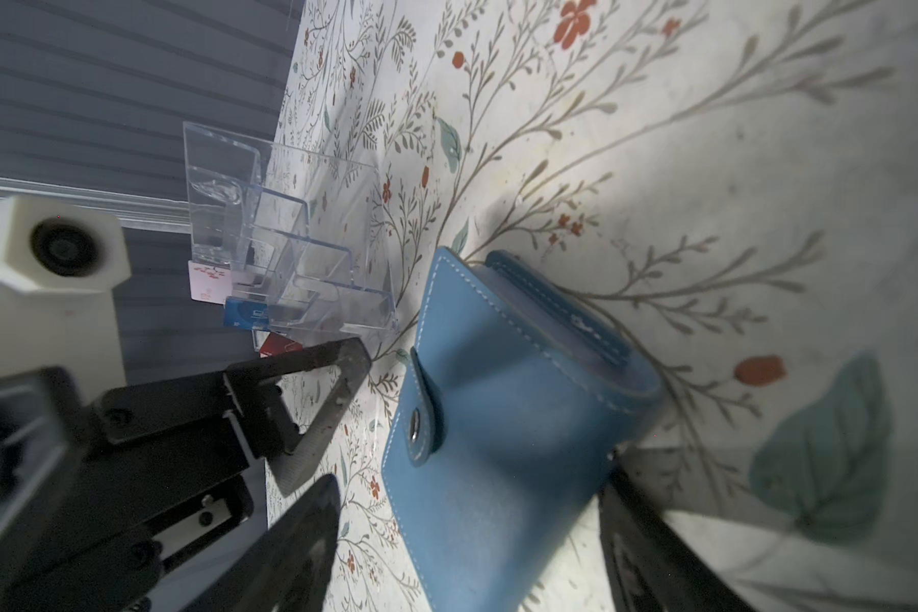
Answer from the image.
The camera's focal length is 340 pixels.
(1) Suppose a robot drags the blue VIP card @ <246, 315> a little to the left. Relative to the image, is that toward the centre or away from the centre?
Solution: away from the centre
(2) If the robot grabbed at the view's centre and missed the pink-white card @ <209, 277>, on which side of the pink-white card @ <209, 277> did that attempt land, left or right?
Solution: right
